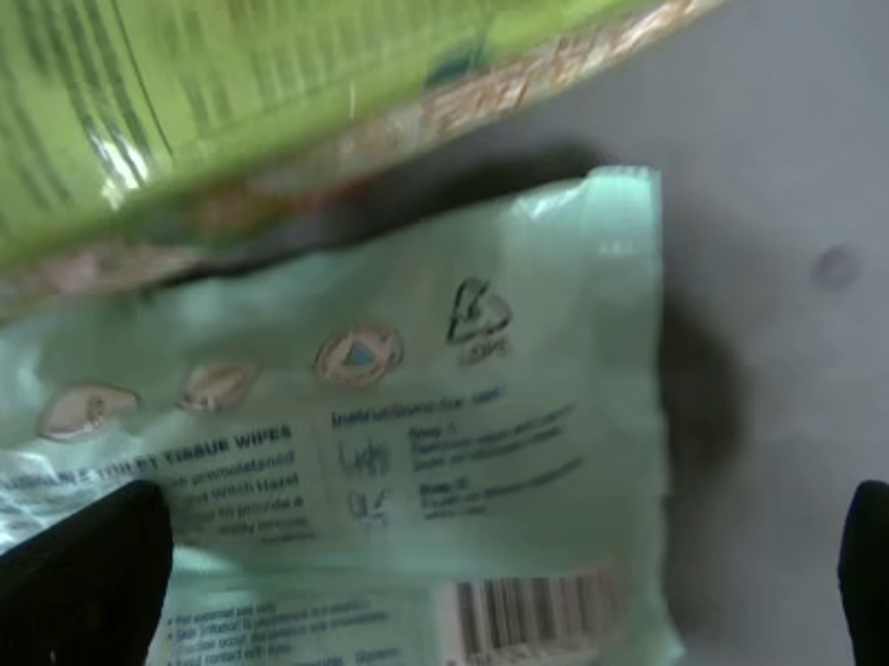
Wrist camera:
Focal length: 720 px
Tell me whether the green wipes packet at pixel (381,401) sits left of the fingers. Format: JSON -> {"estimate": true}
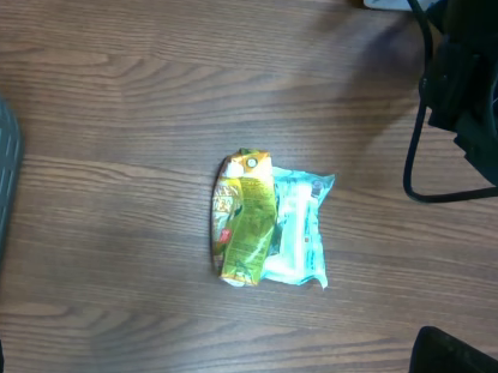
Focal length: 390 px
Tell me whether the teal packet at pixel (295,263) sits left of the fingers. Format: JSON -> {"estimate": false}
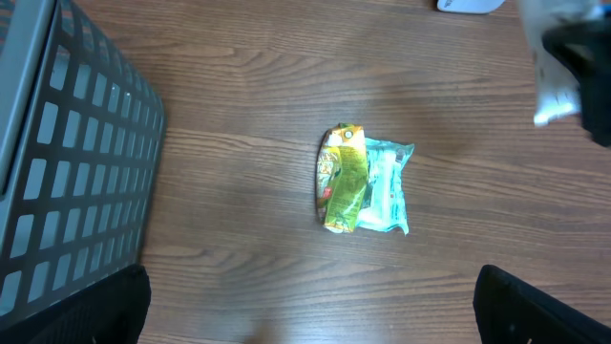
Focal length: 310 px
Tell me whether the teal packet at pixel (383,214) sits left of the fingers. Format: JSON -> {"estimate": false}
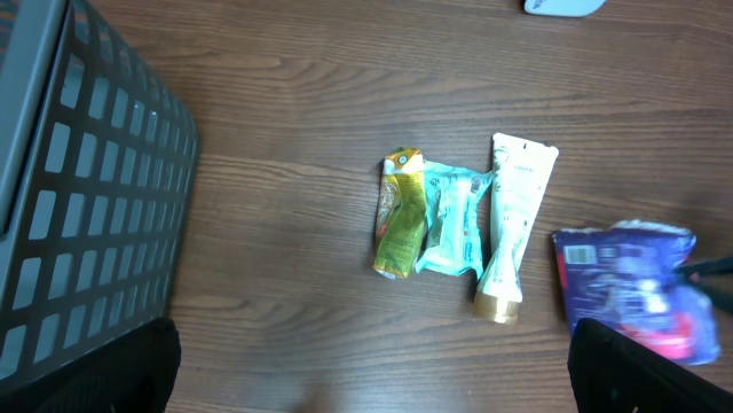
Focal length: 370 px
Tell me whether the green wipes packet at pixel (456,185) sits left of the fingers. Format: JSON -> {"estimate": false}
